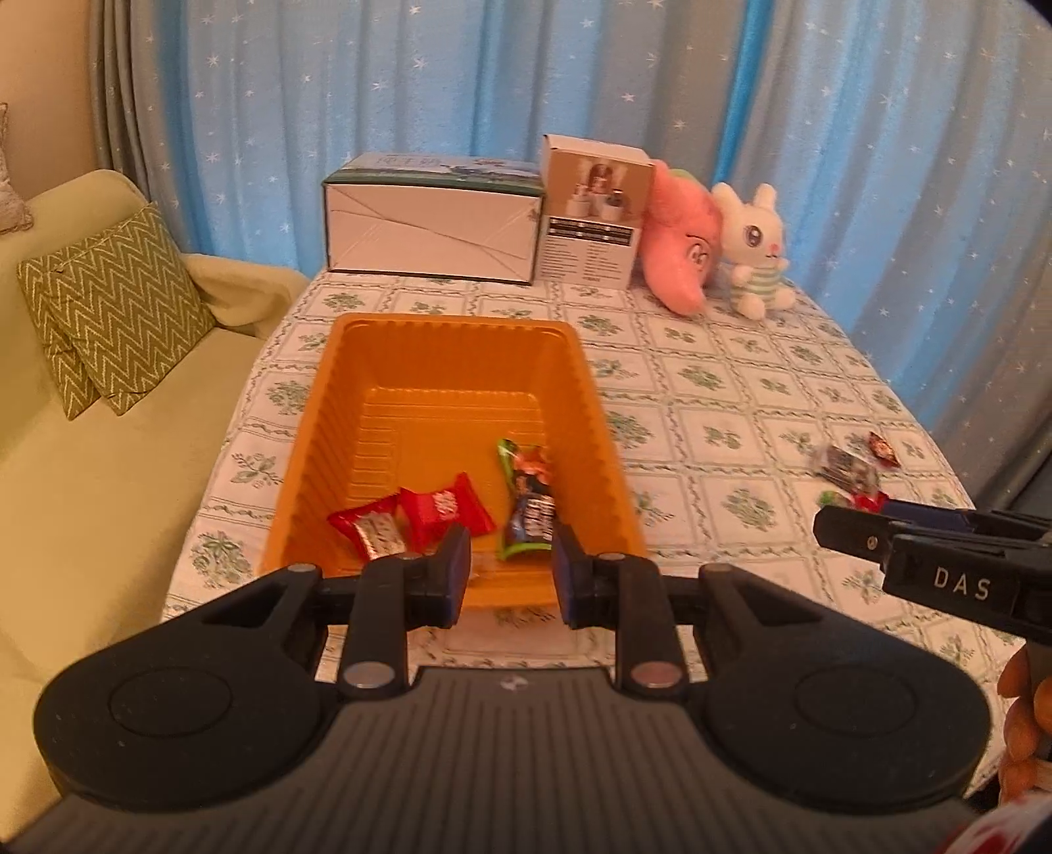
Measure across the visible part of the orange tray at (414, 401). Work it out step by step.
True size ≈ 21.4 cm
Opposite edges: (294, 448), (606, 426)
Size in pixels = √((606 − 294)² + (448 − 426)²) = 313 px
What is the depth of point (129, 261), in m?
0.803
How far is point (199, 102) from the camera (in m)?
0.821
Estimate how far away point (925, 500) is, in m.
0.401
